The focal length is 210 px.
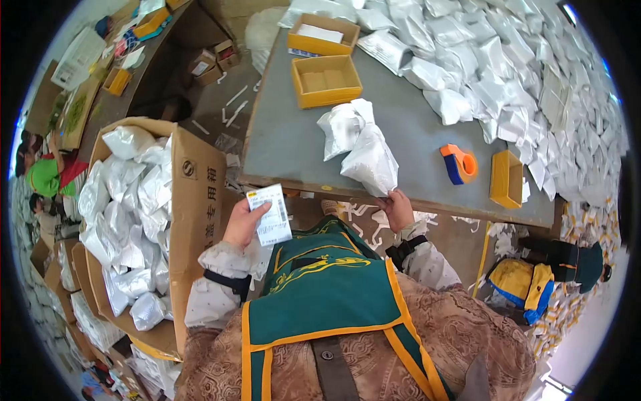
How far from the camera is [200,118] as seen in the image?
4.320ft

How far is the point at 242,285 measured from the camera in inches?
15.25

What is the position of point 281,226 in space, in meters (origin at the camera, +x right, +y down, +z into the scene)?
(-0.092, 0.056, 0.453)

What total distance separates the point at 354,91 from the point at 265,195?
1.452ft

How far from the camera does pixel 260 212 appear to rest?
16.43 inches

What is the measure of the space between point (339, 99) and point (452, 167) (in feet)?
1.507

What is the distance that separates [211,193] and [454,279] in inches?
27.62

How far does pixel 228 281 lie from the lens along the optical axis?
1.180 ft

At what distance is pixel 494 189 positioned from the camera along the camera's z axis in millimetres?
653

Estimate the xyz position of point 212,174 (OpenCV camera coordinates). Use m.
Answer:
(-0.357, -0.087, 0.598)

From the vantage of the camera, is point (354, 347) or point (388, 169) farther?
point (388, 169)

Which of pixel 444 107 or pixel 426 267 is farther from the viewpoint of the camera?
pixel 444 107

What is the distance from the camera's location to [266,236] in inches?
17.94

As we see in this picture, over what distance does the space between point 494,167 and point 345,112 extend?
701 mm

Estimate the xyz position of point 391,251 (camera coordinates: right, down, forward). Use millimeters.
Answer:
(176, 128, 487)

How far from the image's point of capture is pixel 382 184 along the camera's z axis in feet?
1.665

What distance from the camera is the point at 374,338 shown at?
6.33 inches

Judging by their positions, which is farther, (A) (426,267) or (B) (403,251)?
(B) (403,251)

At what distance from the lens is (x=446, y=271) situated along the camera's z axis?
0.356 metres

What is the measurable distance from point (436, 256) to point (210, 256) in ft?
1.539

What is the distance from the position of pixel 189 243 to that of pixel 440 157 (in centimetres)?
84.6

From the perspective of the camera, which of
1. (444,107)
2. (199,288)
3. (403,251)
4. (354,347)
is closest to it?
(354,347)

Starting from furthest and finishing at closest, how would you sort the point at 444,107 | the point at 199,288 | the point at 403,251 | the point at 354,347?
the point at 444,107 → the point at 403,251 → the point at 199,288 → the point at 354,347
